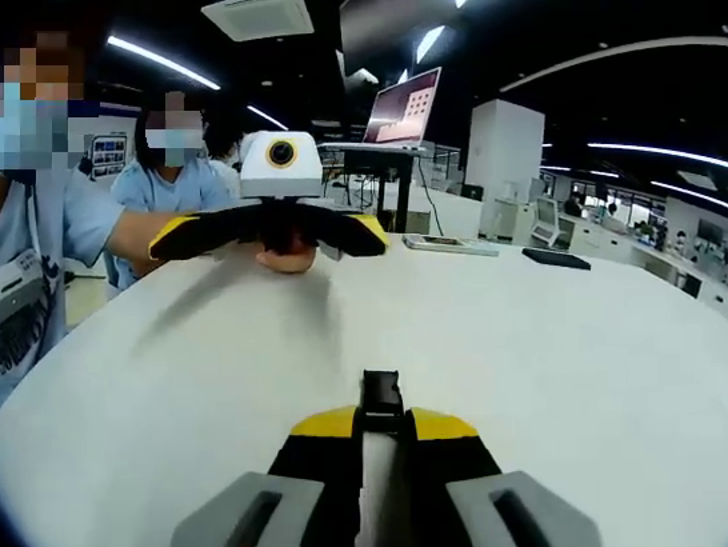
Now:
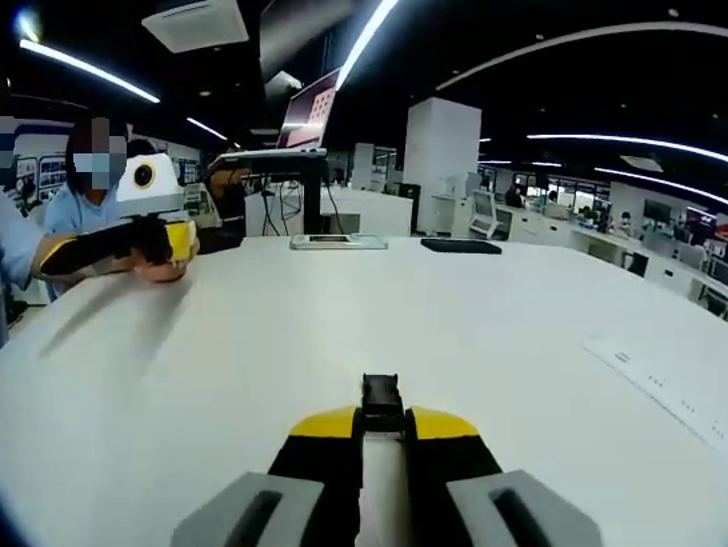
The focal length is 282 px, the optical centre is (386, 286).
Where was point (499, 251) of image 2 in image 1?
[588, 267]
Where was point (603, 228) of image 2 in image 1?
[660, 246]
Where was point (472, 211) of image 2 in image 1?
[535, 218]
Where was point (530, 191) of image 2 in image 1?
[588, 200]
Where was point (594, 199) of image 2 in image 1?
[649, 214]
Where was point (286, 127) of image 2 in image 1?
[373, 122]
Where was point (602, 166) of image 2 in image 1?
[658, 180]
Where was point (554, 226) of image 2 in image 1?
[614, 240]
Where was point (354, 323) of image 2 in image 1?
[520, 330]
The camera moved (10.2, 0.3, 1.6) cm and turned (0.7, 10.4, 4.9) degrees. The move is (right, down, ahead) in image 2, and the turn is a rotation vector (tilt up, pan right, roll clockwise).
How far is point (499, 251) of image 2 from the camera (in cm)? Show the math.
Match in image 1: (588, 267)
Lens distortion: too large to triangulate
Estimated depth ≈ 52.1 cm
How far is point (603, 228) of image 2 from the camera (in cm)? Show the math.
Match in image 1: (660, 246)
Lens distortion: too large to triangulate
Estimated depth ≈ 231.0 cm
